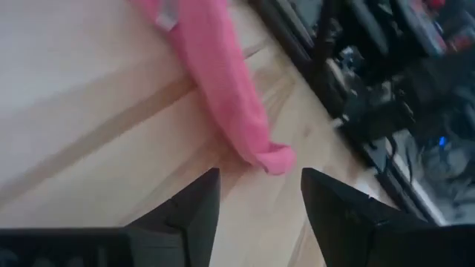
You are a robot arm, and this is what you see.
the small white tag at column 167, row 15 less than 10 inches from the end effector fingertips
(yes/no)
yes
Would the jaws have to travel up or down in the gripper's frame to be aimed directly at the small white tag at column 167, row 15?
up
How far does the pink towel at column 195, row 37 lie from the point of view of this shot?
8.0 inches
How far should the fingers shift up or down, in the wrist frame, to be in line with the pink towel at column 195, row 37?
up 2.4 inches
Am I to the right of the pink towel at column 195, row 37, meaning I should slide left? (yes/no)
yes
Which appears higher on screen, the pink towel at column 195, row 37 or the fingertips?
the pink towel at column 195, row 37
